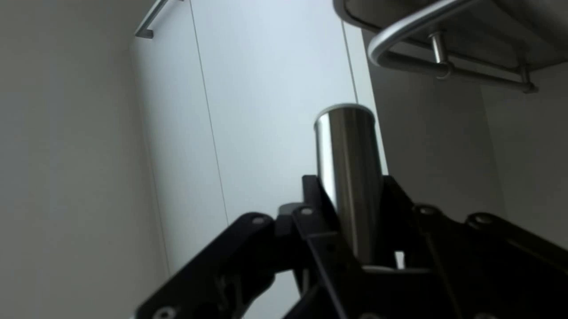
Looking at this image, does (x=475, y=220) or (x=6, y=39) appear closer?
(x=475, y=220)

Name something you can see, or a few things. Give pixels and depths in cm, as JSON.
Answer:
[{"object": "silver salt shaker", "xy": [348, 146], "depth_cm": 15.0}]

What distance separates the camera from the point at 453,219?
39.9 cm

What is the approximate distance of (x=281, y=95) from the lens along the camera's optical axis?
1.395 feet

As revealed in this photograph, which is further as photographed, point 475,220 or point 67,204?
point 67,204

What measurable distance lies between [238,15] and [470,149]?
0.390m

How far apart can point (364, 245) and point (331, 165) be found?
0.038 m

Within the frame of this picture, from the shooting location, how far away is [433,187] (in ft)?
1.232

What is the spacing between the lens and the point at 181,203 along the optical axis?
690 millimetres

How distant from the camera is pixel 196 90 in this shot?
59.3 cm

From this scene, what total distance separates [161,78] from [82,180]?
0.284 m

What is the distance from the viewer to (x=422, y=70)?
22.1 centimetres

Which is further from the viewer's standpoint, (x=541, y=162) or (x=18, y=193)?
(x=18, y=193)

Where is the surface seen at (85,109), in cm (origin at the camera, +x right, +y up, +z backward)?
(-45.2, 11.5, -73.5)

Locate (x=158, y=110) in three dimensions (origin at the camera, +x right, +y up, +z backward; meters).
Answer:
(-0.288, 0.114, -0.732)

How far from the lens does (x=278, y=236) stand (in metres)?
0.118

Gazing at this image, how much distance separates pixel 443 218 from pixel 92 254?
78.7cm

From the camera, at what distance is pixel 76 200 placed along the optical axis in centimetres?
70.6
